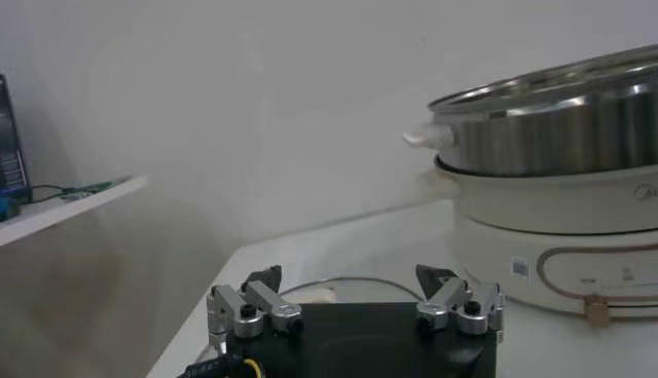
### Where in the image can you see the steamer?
555,134

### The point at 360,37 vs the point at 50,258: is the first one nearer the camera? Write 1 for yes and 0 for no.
1

